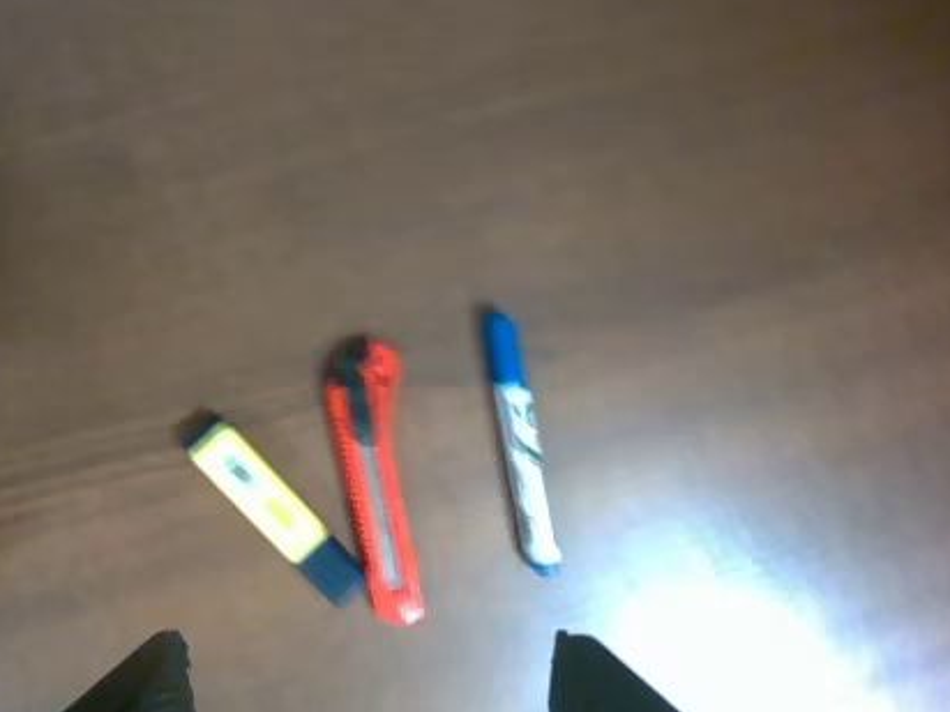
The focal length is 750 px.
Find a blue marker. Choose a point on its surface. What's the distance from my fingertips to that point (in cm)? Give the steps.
Where the fingertips would meet: at (374, 668), depth ≈ 9.5 cm
Blue marker: at (503, 346), depth ≈ 39.4 cm
Ahead = object depth - fingertip depth = 39.4 - 9.5 = 29.9 cm
Right of the fingertips ≈ 6.7 cm
Down from the fingertips ≈ -5.9 cm
Distance = √(ahead² + right² + down²) = √(29.9² + 6.7² + (-5.9)²) = 31.2 cm
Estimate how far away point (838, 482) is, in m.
0.431
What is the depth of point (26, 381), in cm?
38.4
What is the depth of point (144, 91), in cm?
38.8
